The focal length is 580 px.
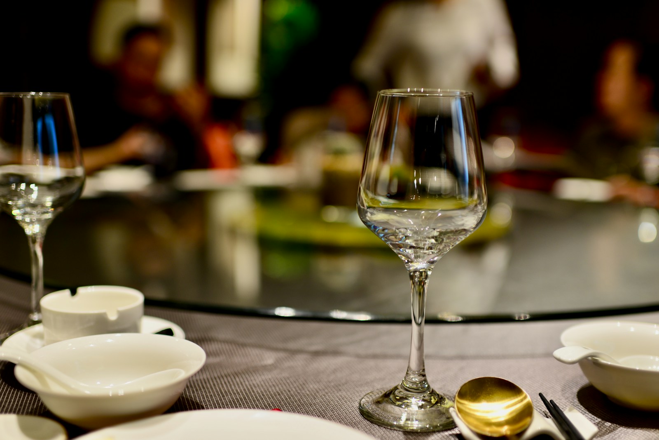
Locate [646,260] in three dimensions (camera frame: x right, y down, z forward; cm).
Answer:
(80, 10, 147)

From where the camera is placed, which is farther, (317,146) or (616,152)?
(616,152)

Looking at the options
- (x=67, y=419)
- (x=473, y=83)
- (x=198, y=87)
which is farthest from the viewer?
(x=198, y=87)

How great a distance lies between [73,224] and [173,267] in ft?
1.89

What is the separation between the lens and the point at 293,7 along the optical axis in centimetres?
636

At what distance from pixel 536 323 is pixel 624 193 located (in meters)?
1.76

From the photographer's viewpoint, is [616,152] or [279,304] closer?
[279,304]

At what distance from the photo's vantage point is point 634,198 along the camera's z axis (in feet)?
7.88

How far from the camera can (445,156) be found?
0.57 meters

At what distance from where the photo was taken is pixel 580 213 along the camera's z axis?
2.17m

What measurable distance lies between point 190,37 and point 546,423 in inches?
286

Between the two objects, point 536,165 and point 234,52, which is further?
point 234,52

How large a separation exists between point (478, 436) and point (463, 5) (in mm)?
3331

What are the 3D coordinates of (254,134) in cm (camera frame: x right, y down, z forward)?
(-48, -54, 374)

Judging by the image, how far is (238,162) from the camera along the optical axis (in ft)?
13.9

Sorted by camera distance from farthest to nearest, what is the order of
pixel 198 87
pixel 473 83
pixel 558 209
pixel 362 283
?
pixel 198 87 → pixel 473 83 → pixel 558 209 → pixel 362 283

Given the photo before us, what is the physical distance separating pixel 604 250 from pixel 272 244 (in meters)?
0.90

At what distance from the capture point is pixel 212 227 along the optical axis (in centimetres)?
176

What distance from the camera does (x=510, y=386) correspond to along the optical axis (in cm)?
55

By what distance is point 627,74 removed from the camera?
14.1ft

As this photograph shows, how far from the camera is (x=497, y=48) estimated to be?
326 cm

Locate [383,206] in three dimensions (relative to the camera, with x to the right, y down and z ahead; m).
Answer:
(0.05, -0.01, 0.59)

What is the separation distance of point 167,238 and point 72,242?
0.23 meters
